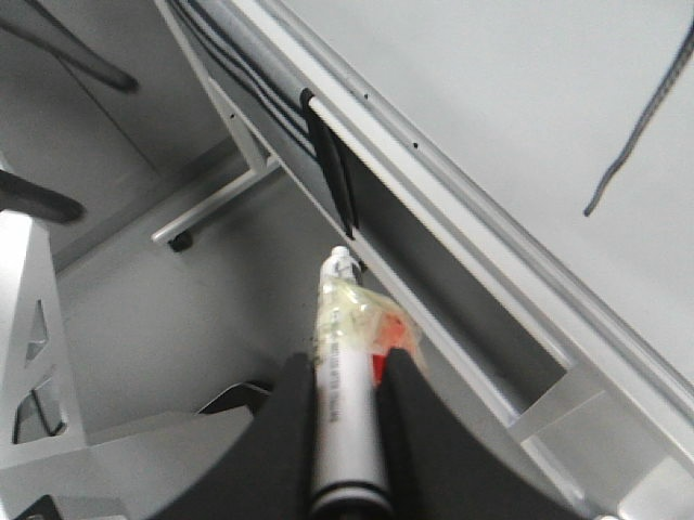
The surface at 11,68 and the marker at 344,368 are 94 centimeters apart.
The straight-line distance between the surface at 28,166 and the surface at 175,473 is 70 centimeters.
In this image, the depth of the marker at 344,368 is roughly 11 centimeters.
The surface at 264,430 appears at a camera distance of 8 centimeters.
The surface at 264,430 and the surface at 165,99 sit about 104 centimeters from each other.
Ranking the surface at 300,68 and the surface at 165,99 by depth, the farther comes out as the surface at 165,99.
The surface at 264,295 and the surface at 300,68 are 88 centimeters apart.
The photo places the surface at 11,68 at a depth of 83 centimeters.
